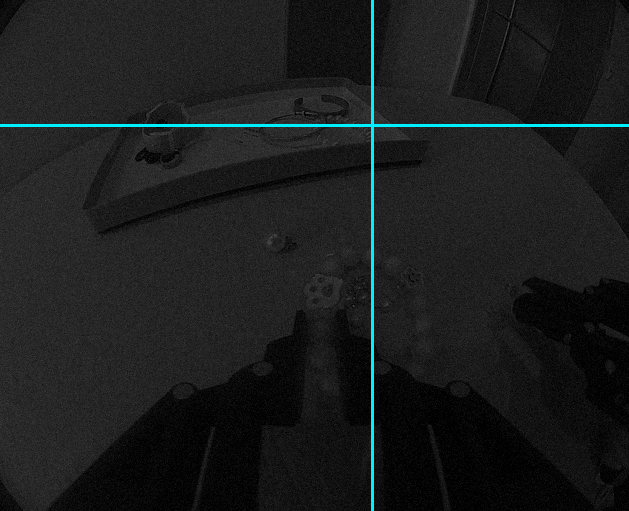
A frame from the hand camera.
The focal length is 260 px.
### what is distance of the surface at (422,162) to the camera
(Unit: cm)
Approximately 22.8 centimeters.

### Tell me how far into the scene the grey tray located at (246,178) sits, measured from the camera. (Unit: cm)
Estimated at 17.7 centimeters.

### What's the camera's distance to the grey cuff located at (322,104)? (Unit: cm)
It's roughly 29.2 centimeters from the lens.

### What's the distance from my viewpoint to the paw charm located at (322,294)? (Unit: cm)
Looks like 13.0 centimeters.

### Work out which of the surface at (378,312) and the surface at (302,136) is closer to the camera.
The closer one is the surface at (378,312).

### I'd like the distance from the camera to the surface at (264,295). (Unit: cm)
It's about 14.0 centimeters away.

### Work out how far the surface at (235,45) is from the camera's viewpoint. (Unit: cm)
It's roughly 27.3 centimeters from the lens.

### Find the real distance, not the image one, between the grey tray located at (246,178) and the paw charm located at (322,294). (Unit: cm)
Approximately 10.3 centimeters.

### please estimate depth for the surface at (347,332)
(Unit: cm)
10.0 centimeters.

